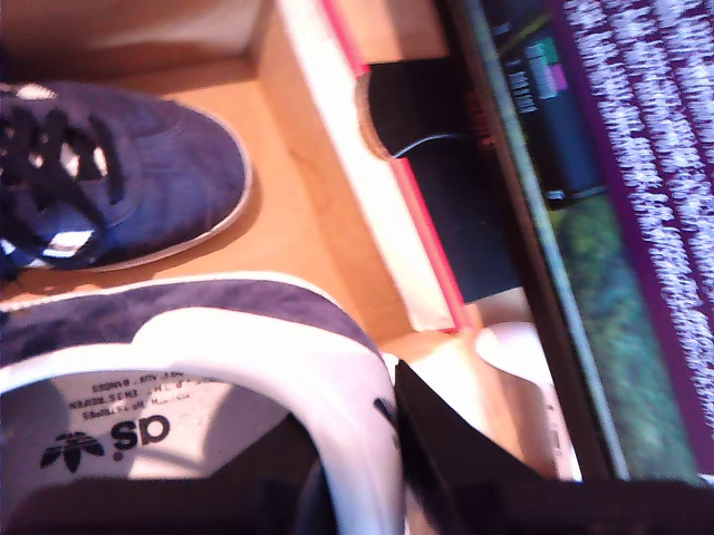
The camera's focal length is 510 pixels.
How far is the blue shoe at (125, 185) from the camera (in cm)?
24.9
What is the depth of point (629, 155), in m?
0.20
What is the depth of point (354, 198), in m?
0.27
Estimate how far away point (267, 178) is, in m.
0.33
